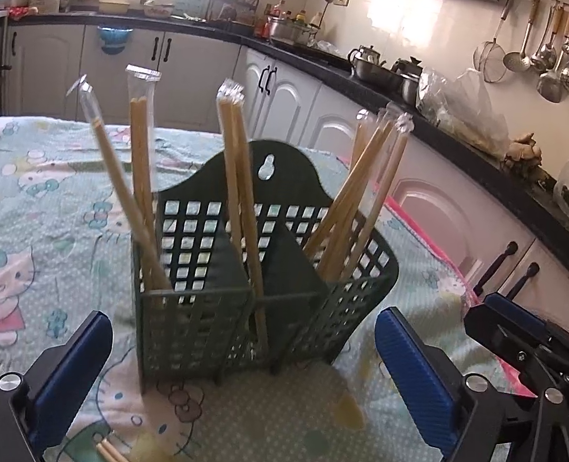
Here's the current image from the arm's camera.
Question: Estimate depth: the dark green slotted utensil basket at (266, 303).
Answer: Approx. 7.3 in.

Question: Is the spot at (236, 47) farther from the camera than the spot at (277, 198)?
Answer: Yes.

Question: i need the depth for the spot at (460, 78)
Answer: Approx. 25.0 in.

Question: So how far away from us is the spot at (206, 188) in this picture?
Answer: Approx. 8.0 in.

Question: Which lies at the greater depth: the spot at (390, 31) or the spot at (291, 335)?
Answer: The spot at (390, 31).

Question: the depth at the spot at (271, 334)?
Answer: Approx. 8.6 in.

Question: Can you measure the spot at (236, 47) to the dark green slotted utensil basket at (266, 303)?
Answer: Approx. 66.3 in.

